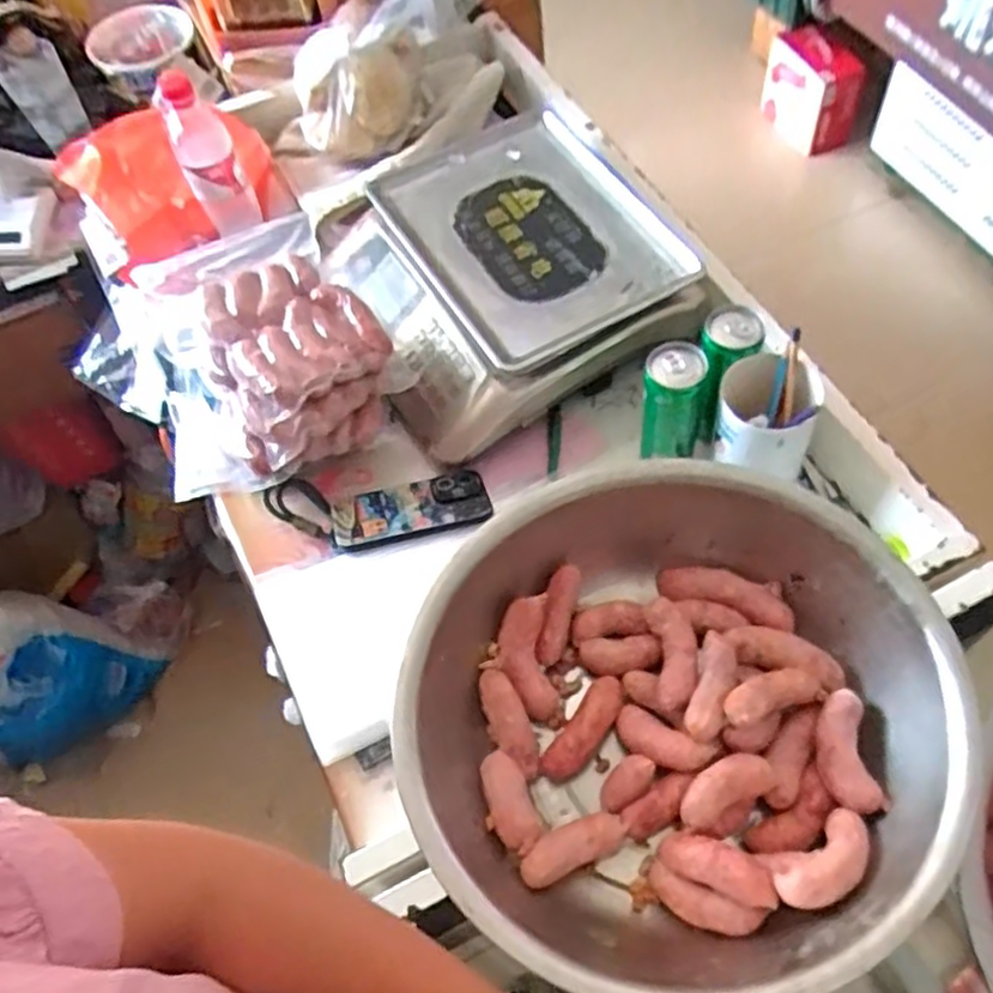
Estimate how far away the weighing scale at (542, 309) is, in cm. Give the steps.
Opposite edges: (394, 408), (682, 239)
Physical size ≈ 36.9 cm
Size in the image = √((682 - 394)² + (408 - 239)²) = 334 px
Focal length ≈ 780 px
Depth = focal length · physical size / size in the image = 780 · 36.9 / 334 = 86.2 cm
